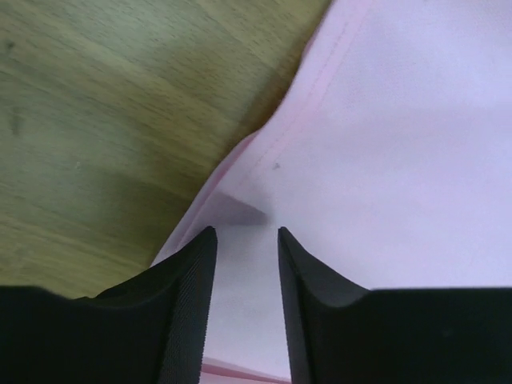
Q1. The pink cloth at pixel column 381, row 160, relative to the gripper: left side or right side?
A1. Confirmed: right.

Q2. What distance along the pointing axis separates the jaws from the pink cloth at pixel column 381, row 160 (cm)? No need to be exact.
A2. Approximately 4 cm.

